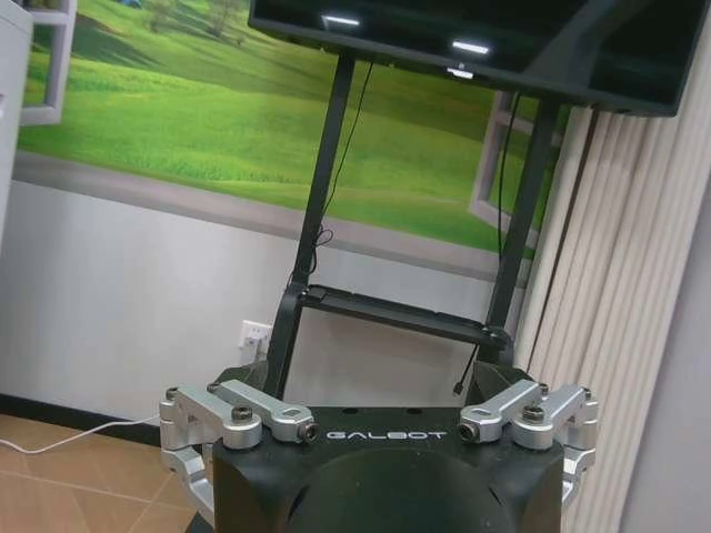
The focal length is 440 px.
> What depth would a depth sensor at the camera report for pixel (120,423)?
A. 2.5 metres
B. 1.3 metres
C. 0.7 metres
B
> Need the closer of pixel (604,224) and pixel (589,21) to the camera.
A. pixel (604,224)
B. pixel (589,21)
B
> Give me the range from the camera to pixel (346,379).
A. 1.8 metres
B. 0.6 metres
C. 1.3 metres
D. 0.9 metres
C
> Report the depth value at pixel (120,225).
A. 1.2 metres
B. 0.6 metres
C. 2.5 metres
A
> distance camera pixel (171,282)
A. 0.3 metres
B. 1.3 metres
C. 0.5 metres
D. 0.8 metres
B
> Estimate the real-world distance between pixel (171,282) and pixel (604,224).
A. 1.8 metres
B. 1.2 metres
B
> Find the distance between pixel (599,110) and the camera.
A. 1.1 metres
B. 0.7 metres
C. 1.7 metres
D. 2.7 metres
A
